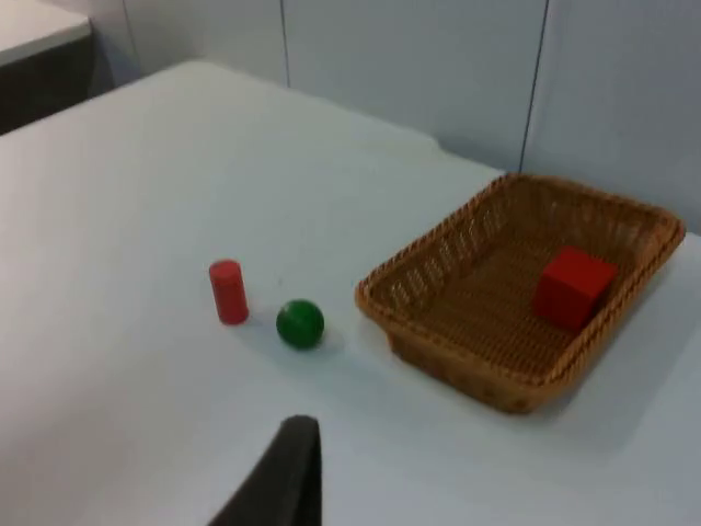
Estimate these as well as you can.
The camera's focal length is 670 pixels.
If a gripper meant to grasp the leftmost of the green ball or the red block near (575, 278) in the image slipped onto the other one, which did it end up grasping?
Options: the red block | the green ball
Answer: the red block
Which would take fewer copies to span the length of a table: the green ball or the basket near (449, 300)?
Options: the basket | the green ball
Answer: the basket
Held at the same distance in front of a wrist camera, which would block more of the view, the red block near (575, 278) or the basket near (449, 300)?
Options: the red block | the basket
Answer: the basket
Which side edge of the image does the green ball manage to be nearer to than the red block near (575, 278), left or right?
Options: left | right
Answer: left
